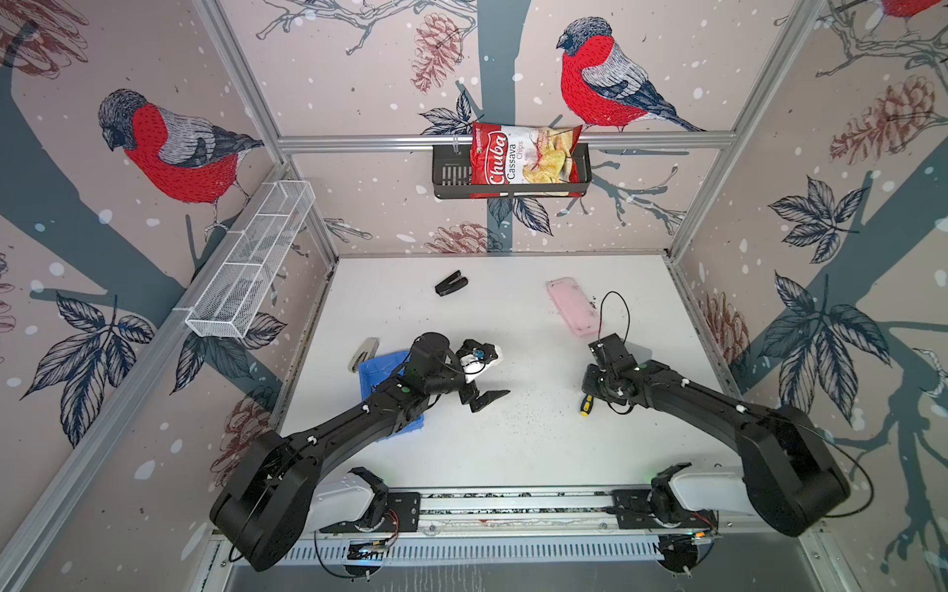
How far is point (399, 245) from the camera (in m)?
1.25
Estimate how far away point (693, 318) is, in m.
1.09
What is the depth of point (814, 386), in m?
0.74
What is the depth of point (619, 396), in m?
0.65
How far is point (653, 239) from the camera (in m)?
1.22
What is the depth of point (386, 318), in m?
1.07
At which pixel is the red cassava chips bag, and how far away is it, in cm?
(501, 155), 89.2 cm
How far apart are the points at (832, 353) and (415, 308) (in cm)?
97.3
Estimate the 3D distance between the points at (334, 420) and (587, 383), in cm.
53.8
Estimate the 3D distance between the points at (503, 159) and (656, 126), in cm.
42.2
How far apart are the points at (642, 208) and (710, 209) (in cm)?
19.2
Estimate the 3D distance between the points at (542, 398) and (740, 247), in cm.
65.6
